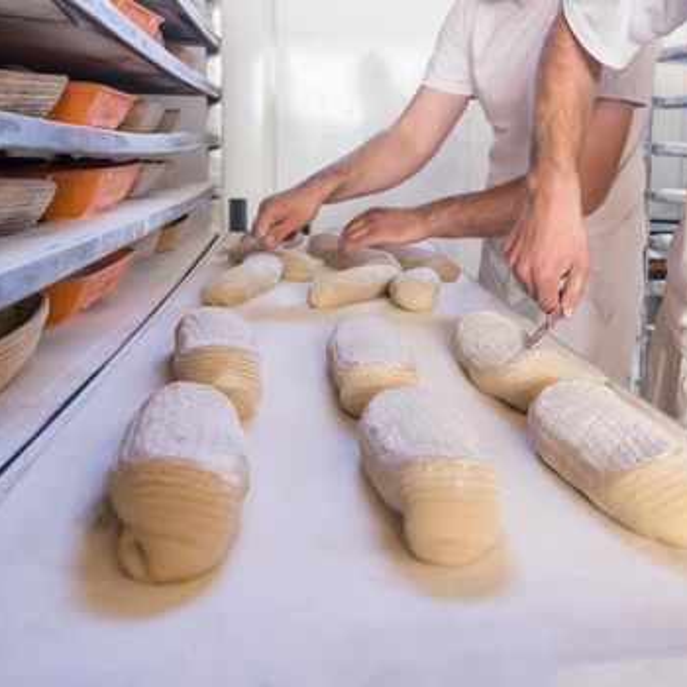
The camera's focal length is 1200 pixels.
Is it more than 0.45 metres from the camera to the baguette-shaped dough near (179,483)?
Yes
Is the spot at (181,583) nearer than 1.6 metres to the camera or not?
Yes
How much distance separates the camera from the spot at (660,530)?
Roughly 1.109 metres.
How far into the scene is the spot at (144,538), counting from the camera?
It's about 1.008 metres away.
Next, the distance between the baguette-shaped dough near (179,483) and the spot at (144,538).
It's about 0.059 metres.
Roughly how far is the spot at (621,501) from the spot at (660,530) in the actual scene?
It comes to 0.055 metres.
